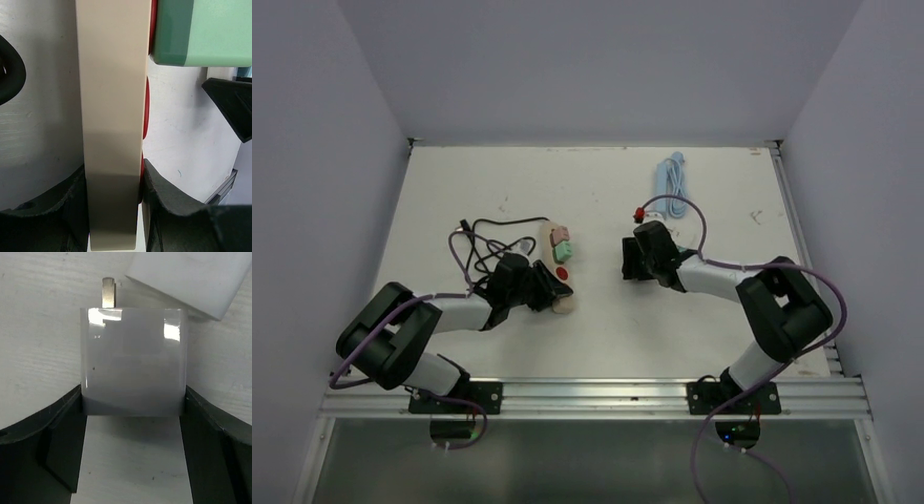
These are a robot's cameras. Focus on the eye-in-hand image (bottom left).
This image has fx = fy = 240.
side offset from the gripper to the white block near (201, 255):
Right 0.031 m
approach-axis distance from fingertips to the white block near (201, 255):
0.024 m
